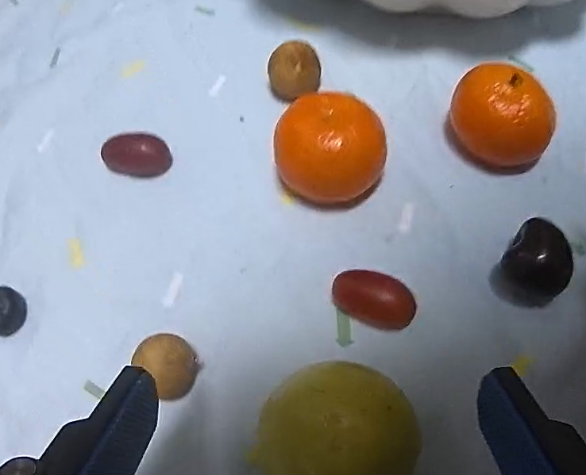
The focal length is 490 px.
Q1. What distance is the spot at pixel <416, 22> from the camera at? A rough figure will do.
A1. 25 cm from the camera.

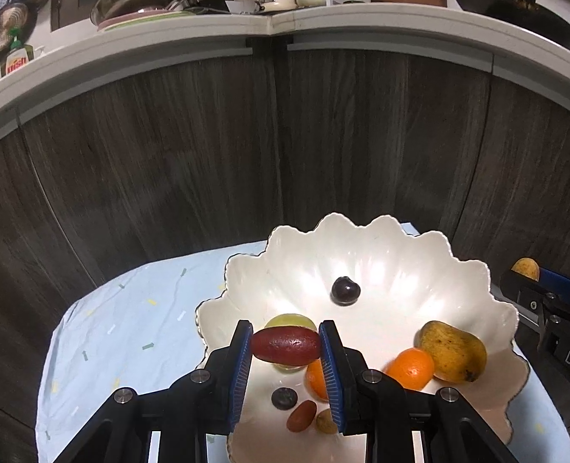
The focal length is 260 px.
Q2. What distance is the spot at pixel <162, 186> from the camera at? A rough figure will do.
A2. 39 cm from the camera.

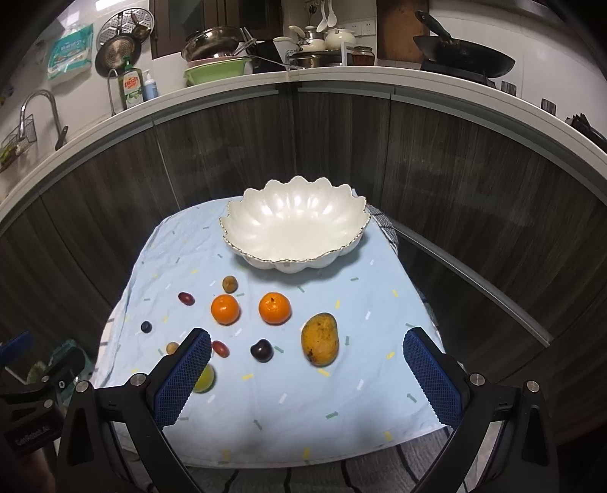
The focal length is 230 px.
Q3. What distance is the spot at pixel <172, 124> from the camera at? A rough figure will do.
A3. 48 cm from the camera.

